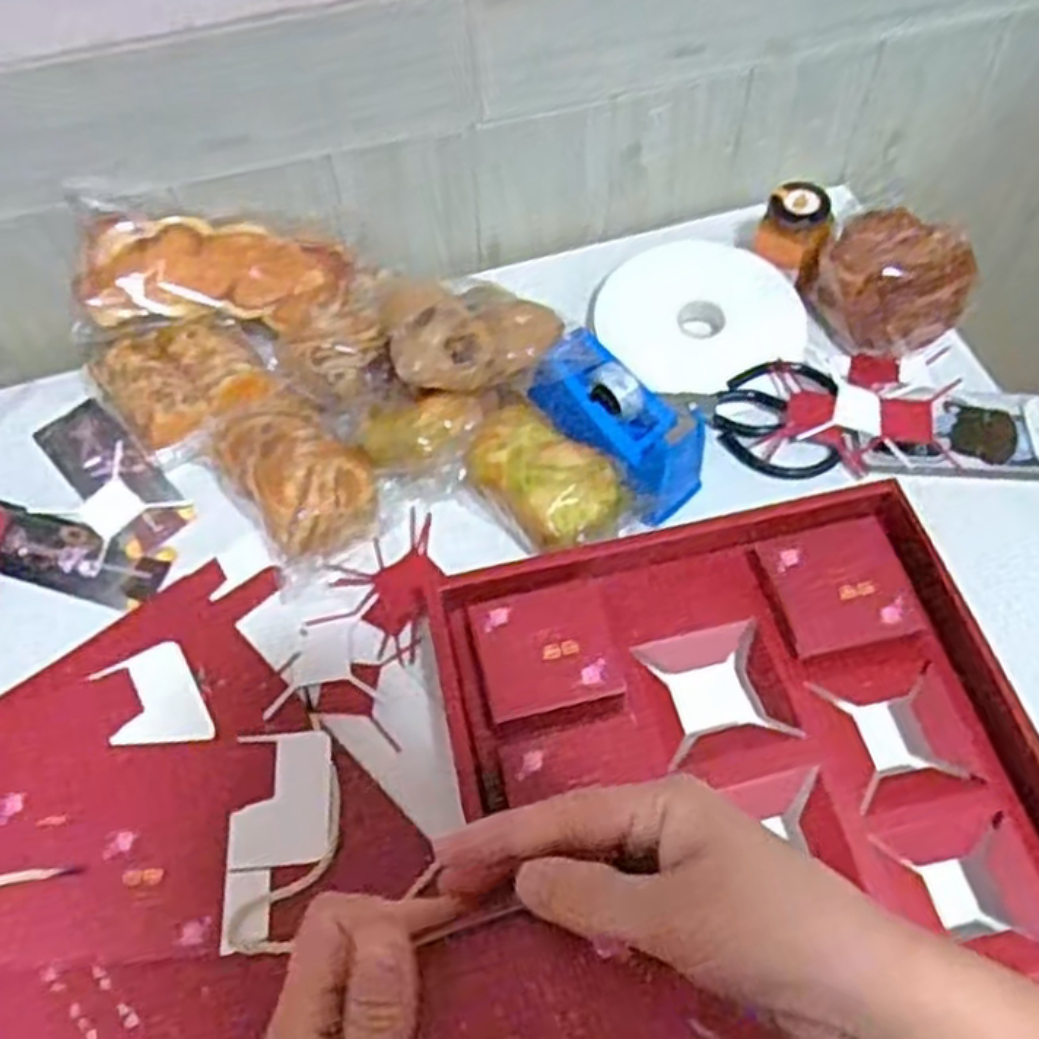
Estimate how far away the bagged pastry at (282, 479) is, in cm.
73.5
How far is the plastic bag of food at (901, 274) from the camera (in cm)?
81.4
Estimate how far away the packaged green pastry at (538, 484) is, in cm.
71.9
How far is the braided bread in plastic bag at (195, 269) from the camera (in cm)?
78.2
